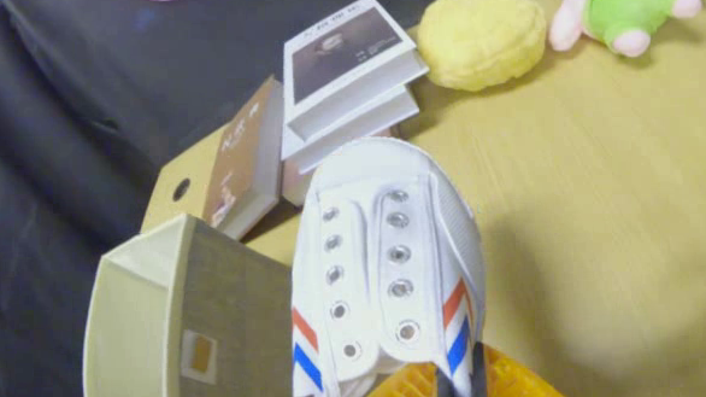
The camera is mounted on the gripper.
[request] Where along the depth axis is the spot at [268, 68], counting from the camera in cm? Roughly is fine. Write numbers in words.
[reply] eighty-six centimetres
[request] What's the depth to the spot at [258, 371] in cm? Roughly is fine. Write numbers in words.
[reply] thirty centimetres
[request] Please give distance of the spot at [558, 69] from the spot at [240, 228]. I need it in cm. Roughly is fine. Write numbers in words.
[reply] forty-six centimetres
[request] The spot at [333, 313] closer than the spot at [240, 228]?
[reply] yes
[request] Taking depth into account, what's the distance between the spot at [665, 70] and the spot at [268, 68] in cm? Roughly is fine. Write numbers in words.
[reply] seventy-nine centimetres
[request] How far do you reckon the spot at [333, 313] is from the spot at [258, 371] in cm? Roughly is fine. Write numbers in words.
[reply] twenty centimetres
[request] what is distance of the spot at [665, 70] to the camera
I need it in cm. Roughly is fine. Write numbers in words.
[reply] thirty-two centimetres
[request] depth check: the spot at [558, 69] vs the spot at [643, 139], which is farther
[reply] the spot at [558, 69]
